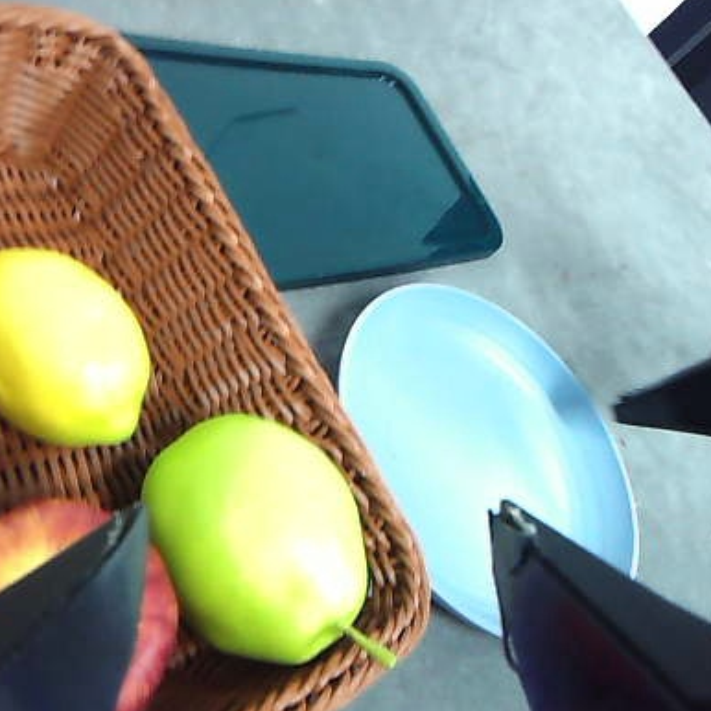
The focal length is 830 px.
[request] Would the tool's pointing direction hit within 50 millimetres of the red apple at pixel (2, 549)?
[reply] no
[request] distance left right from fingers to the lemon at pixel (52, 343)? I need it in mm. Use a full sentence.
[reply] The left/right gap between the gripper fingers and the lemon at pixel (52, 343) measures 88 millimetres left.
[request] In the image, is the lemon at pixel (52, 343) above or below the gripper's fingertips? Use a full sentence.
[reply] In the image, the lemon at pixel (52, 343) is above the gripper's fingertips.
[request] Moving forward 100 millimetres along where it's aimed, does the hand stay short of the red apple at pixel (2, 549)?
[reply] no
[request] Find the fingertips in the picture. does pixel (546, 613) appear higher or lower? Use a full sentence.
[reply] Pixel (546, 613) is lower in the picture.
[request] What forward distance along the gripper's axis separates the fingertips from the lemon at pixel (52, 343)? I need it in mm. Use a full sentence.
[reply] Along the tool axis, the lemon at pixel (52, 343) sits beyond the tool tip by 145 millimetres.
